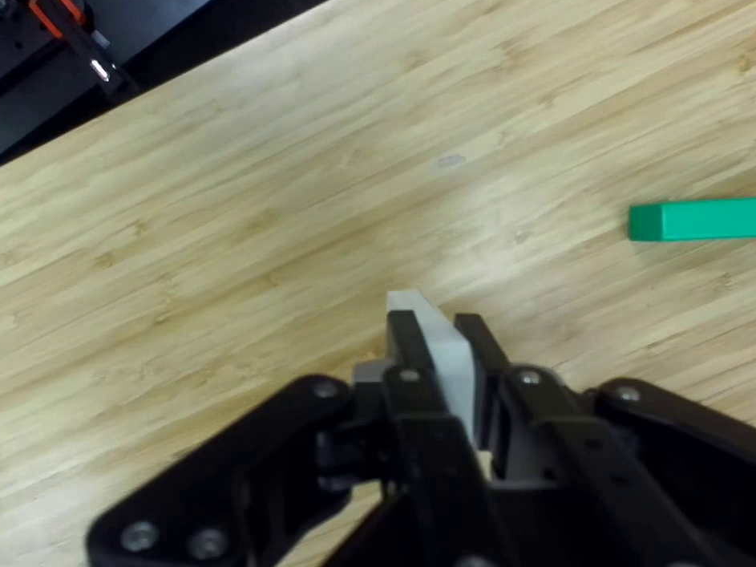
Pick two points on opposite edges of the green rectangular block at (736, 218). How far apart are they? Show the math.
Physical size ≈ 1.5 cm
Edge pixels: (735, 198), (738, 238)
Size in the image = √((738 - 735)² + (238 - 198)²) = 40 px
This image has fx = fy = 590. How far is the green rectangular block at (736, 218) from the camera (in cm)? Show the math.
Distance = focal length × physical size / size in the image = 590 × 1.5 / 40 = 22.1 cm
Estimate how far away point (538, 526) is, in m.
0.087
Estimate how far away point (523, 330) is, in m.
0.261
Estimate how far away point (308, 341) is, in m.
0.268
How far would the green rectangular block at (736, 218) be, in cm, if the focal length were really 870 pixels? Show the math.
Distance = focal length × physical size / size in the image = 870 × 1.5 / 40 = 32.6 cm
